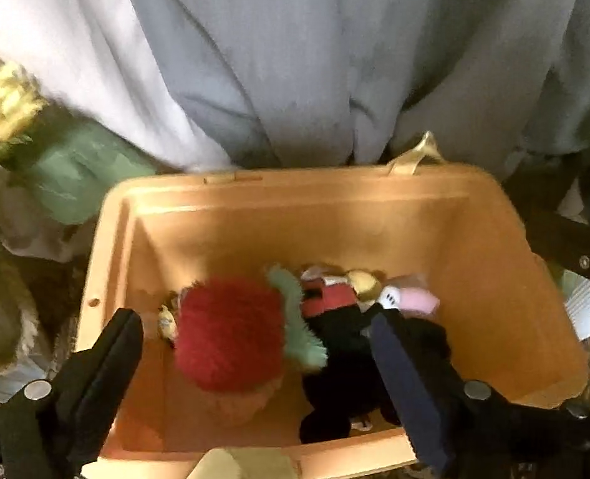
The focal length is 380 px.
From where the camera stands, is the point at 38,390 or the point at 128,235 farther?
the point at 128,235

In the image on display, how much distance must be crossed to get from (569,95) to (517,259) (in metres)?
0.198

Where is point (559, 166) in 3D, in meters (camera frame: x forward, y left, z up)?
(0.387, -0.332, 0.082)

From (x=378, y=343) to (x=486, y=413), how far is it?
0.042m

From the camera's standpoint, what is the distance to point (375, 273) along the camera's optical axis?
0.352m

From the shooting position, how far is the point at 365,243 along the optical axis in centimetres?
31.3

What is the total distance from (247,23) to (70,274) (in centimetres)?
30.1

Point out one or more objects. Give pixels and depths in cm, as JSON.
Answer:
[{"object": "orange plastic bin", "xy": [499, 289], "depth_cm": 25.8}, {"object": "red fuzzy plush", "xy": [231, 333], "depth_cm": 21.2}, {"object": "black mouse plush", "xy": [348, 389], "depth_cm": 25.2}]

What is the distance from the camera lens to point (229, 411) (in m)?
0.241

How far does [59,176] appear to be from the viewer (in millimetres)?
207

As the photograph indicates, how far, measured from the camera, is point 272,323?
0.235 meters

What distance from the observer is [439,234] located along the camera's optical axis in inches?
12.64

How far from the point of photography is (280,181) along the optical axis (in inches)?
10.16

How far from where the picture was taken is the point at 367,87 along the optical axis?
0.886ft

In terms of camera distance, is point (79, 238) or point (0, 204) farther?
point (79, 238)

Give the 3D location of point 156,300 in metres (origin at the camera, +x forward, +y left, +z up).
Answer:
(0.283, 0.106, -0.049)

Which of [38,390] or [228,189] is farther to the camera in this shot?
[228,189]

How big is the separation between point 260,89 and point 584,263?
0.217 metres
